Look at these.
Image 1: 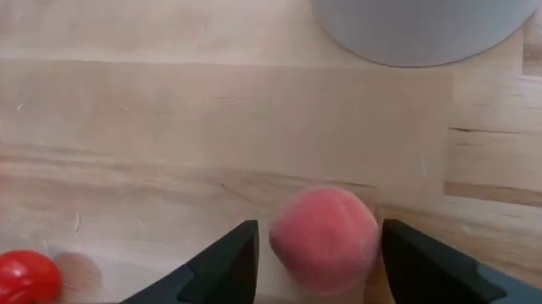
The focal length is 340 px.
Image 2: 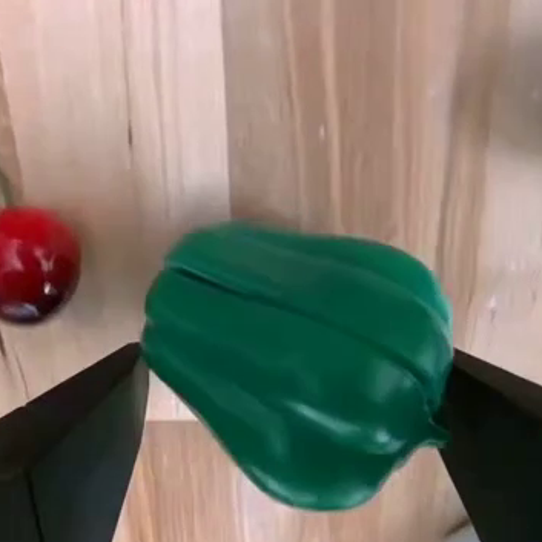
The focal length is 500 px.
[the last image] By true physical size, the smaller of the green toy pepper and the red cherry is the red cherry.
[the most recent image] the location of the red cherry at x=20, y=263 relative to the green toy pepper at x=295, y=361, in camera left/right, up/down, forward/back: 5.0 centimeters to the left, 1.6 centimeters up and 1.4 centimeters forward
